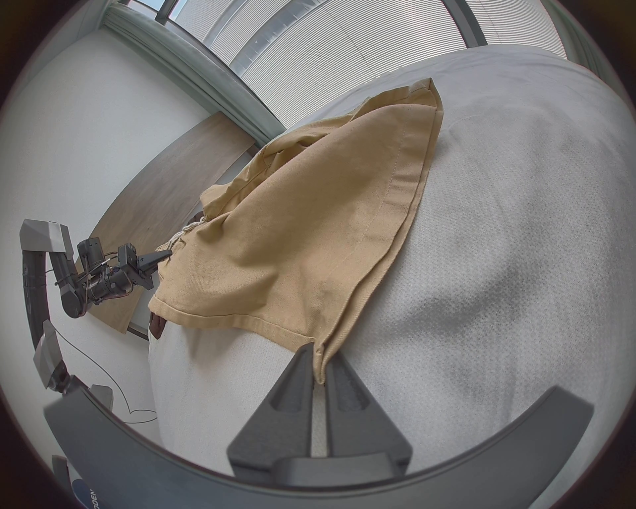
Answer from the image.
Need the closer of the spot at (195, 306) and the spot at (407, 329) to the camera. Reply in plain English.
Answer:
The spot at (407, 329) is nearer the lens.
Is it the spot at (219, 138) or the spot at (334, 154) that's farther from the camera? Reply in plain English.
Answer:
The spot at (219, 138) is more distant.
Give me the depth of the spot at (166, 197). Reply in plain English.
Answer:
717 millimetres from the camera.
Is the spot at (313, 106) more than 700 millimetres from where the picture was taken? Reply YES or NO.
Answer:
YES
I'd like the distance from the camera to the spot at (194, 373). Reply in plain English.
Answer:
I'd estimate 145 millimetres.
If you stretched a string from the spot at (166, 197) straight to the spot at (194, 373), how long would it be? Reply in plain English.
Answer:
I get 995 millimetres.
I'd like to know the distance between the spot at (407, 329) and the spot at (313, 106). Reply in plain English.
Answer:
They're about 1329 millimetres apart.
Please determine how far apart the spot at (334, 154) and the spot at (219, 138) are. Reply in plain English.
Answer:
Somewhere around 1332 millimetres.
